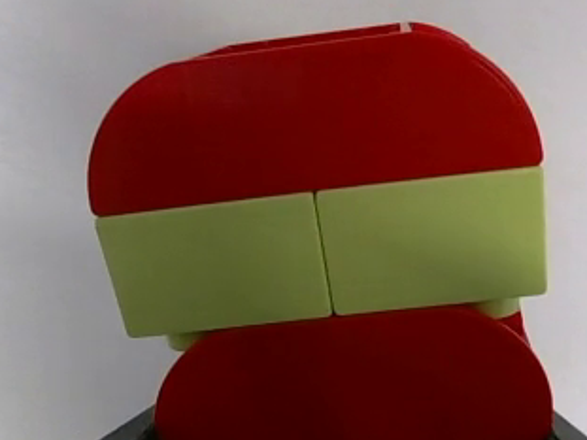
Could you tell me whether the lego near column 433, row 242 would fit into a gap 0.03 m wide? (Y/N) Y
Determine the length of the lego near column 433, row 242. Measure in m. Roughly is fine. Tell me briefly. Around 0.03 m long.
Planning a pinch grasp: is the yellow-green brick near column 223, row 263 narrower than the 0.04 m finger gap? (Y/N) Y
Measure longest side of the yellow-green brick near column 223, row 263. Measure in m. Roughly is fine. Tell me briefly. 0.03 m.
